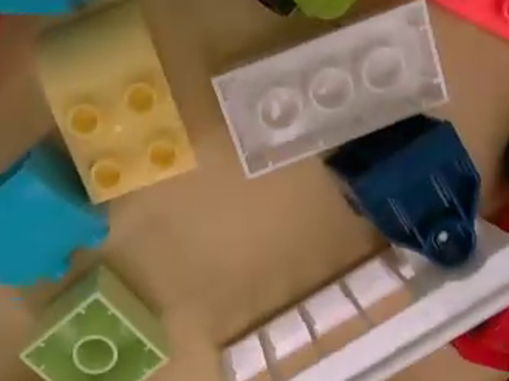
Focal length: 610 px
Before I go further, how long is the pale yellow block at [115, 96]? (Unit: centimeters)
5.3
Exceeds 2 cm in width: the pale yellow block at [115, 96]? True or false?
true
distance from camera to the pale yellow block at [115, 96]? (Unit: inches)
6.6
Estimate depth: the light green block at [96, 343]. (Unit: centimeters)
18.9
